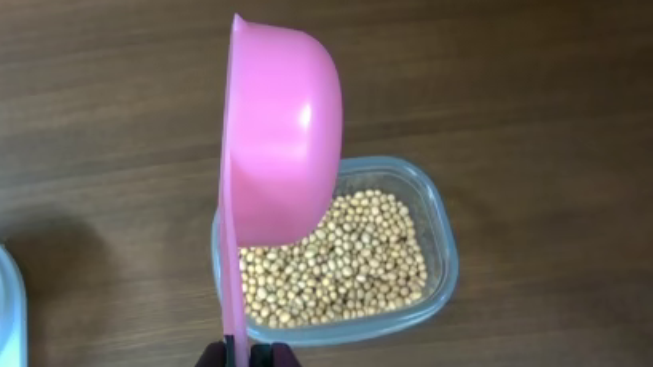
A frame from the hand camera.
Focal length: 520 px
(1) Does the gap between the lens and the beans at 344,267 exceed 6 inches? (Y/N)
Solution: Y
(2) Give me the range from the camera to the surface at 45,308.
Solution: About 15.4 inches from the camera.
(3) The surface at 48,291 from the beans at 344,267, distance?
Solution: They're about 9.5 inches apart.
(4) Find the depth of the surface at 500,72.
Solution: Around 19.5 inches.
(5) Which lies at the greater depth: the surface at 444,3 or the surface at 48,291?
Solution: My answer is the surface at 444,3.
(6) How far into the scene is the surface at 198,265, counting from the camera?
Solution: Somewhere near 16.2 inches.
(7) Work out how far the surface at 128,240 is from the camera's viewpoint.
Solution: Depth: 16.3 inches.
(8) Along the viewing direction, how far away is the surface at 463,213?
Solution: 17.5 inches.
